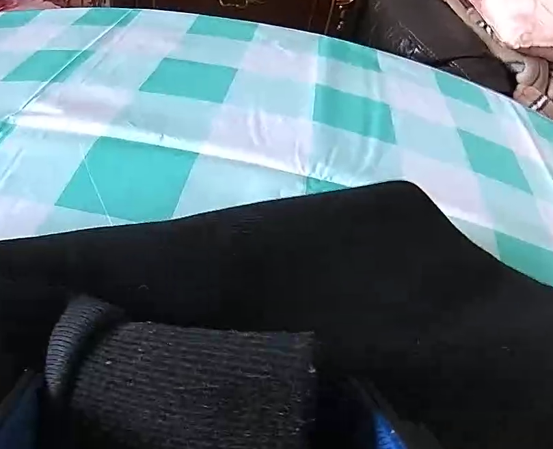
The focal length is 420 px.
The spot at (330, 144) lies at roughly 24.4 centimetres from the camera.
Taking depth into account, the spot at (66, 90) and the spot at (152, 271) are 18.5 centimetres apart.
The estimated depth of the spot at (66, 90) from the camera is 24.5 centimetres.
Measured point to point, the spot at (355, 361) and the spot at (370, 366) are 0.5 centimetres apart.
